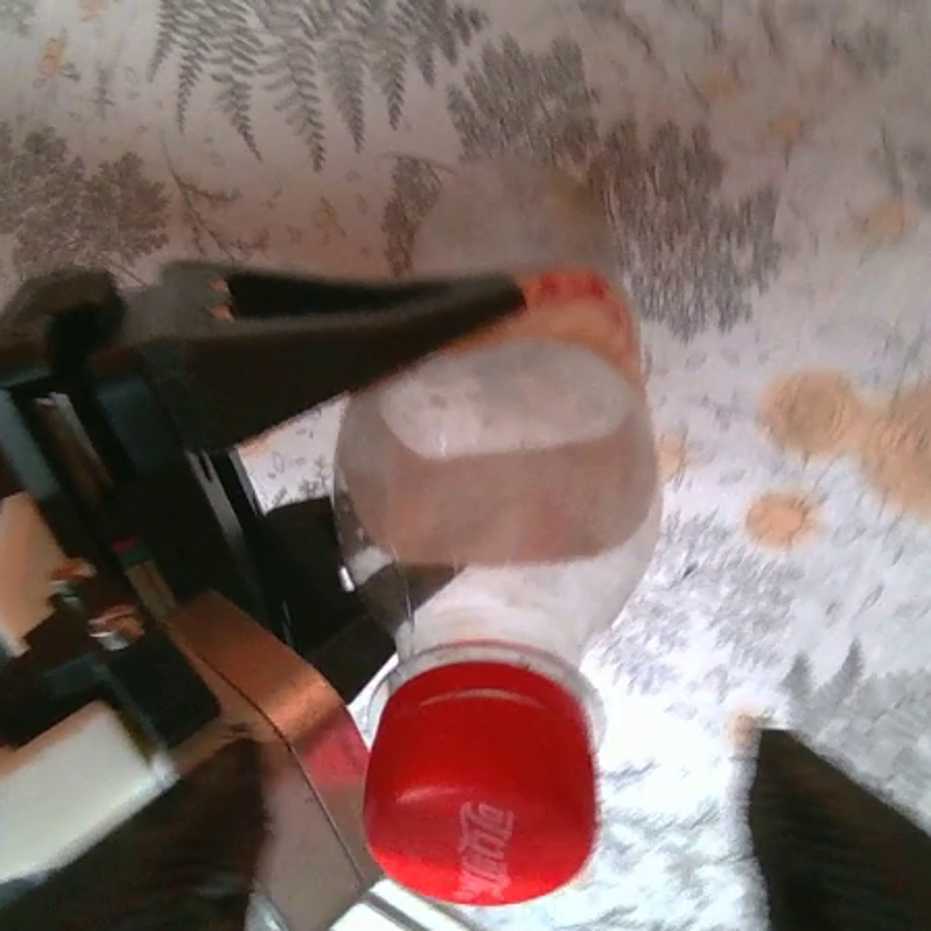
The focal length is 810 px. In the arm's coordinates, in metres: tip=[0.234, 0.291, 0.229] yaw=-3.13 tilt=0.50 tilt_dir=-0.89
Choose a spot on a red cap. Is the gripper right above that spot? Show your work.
Red cap: at (480, 799)
Spot straight below the gripper: (507, 775)
Gap right in the picture: about -0.002 m
Gap up in the picture: about -0.001 m
Picture right, in the arm's axes = (cos(yaw), sin(yaw)) = (cos(-3.13), sin(-3.13)) = (-1.000, -0.012)
Picture up, in the arm's axes = (-sin(yaw), cos(yaw)) = (0.012, -1.000)
Move = gap right * picture right + gap up * picture up = -0.002 * (-1.000, -0.012) + (-0.001) * (0.012, -1.000) = (0.002, 0.001) m
Goal = tip + move = (0.234, 0.291) + (0.002, 0.001) = (0.236, 0.292) m
Distance to move = sqrt(0.002^2 + 0.001^2) = 0.002 m
Lined up (within 0.02 m)? 0.002 < 0.02, so yes
